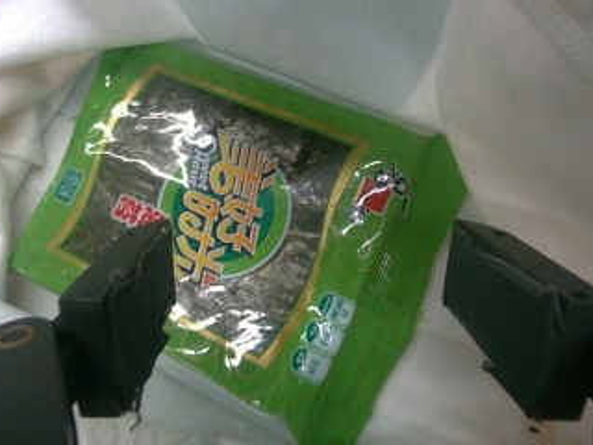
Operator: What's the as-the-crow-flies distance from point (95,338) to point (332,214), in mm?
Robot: I'd say 91 millimeters.
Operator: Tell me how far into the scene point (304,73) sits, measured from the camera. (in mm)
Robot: Point (304,73) sits about 149 millimeters away.
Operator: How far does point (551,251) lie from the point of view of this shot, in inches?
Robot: Approximately 4.6 inches.
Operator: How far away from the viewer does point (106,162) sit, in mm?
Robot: Point (106,162) sits about 151 millimeters away.
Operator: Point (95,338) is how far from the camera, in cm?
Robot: Roughly 6.5 centimeters from the viewpoint.
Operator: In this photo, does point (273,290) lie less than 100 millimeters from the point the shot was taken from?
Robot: No.
